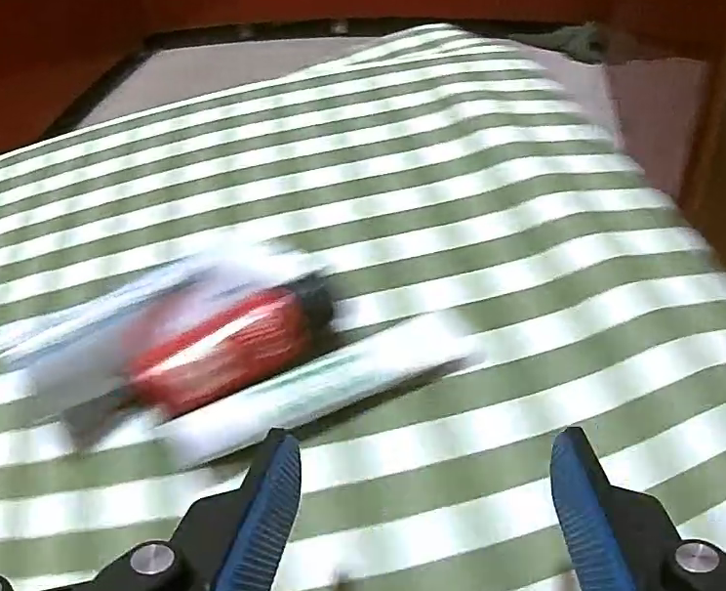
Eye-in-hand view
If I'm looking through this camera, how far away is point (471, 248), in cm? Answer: 22.7 cm
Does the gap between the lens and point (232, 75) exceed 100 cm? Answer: yes
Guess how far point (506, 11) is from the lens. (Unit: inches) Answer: 63.1 in
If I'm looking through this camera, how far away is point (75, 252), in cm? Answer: 25.4 cm
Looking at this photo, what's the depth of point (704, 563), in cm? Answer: 6.9 cm
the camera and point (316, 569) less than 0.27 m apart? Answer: yes
